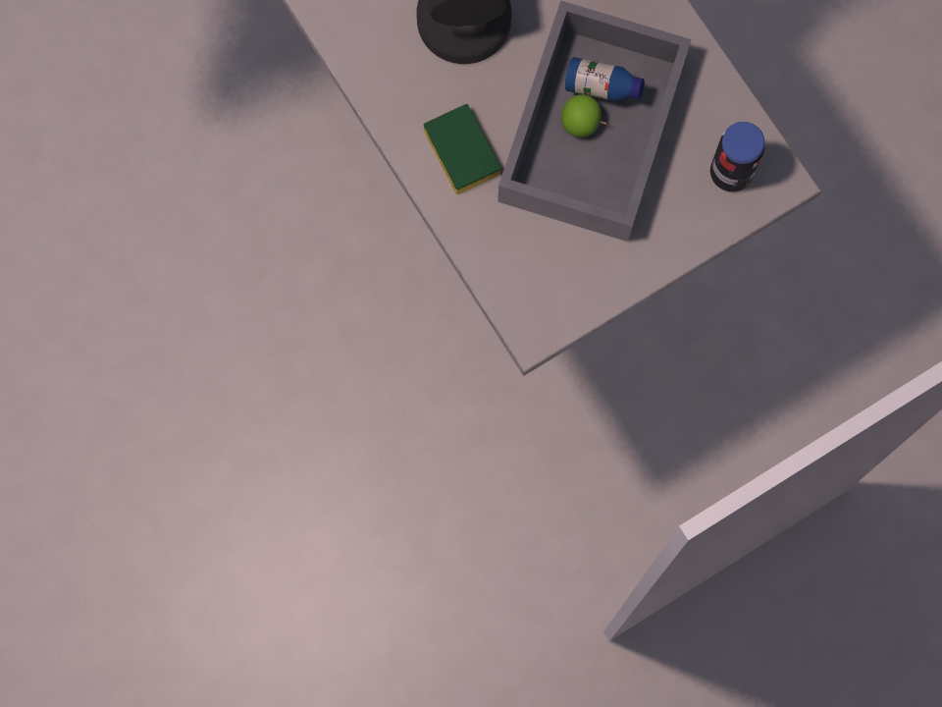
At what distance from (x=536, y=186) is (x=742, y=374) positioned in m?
0.997

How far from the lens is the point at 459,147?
2.829 m

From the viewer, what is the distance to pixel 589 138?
9.384ft

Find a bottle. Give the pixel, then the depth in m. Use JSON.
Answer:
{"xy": [601, 81], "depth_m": 2.802}

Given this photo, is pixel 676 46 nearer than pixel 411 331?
Yes

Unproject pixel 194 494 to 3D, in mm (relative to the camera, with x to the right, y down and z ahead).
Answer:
(-522, 266, 3646)

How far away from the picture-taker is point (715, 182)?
9.293 feet

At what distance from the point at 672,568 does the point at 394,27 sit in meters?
0.922

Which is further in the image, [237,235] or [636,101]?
[237,235]

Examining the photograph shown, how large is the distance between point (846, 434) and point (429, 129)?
0.856m

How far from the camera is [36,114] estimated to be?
382.2 centimetres

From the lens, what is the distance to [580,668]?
3570mm

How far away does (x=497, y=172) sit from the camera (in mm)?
2832

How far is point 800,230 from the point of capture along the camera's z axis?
376.5cm

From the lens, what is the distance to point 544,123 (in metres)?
2.866

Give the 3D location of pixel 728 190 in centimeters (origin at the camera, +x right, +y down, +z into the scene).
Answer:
(37.8, -24.0, 283.1)

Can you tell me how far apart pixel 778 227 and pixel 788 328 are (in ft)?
0.668
